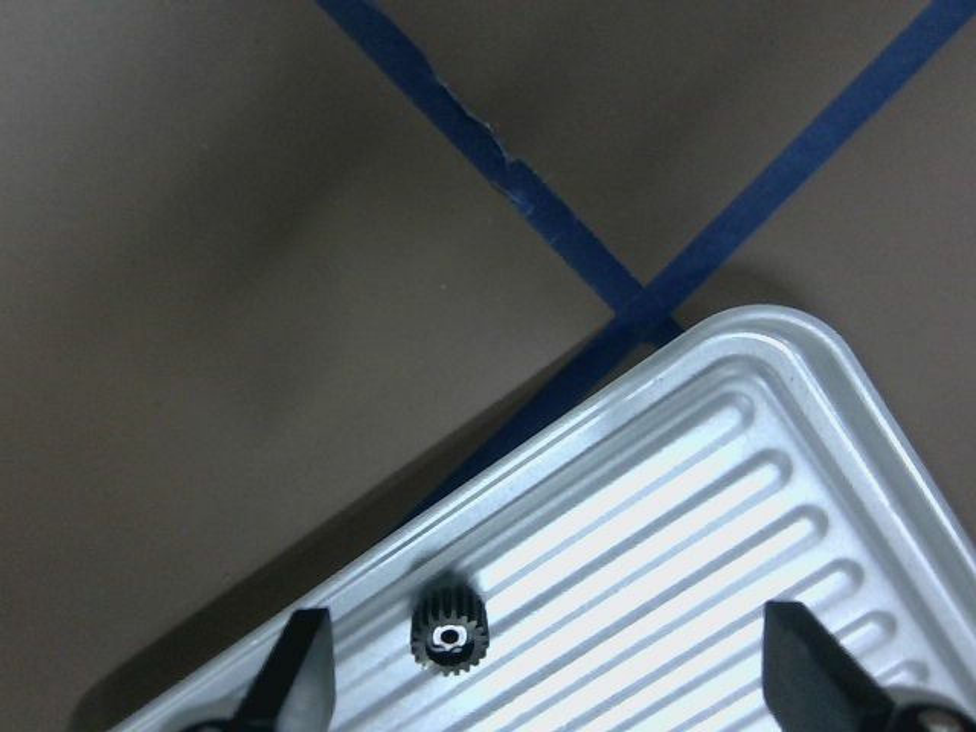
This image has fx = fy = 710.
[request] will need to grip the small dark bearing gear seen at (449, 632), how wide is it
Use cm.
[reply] 2.1cm
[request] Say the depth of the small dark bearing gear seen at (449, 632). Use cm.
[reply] 19.8cm
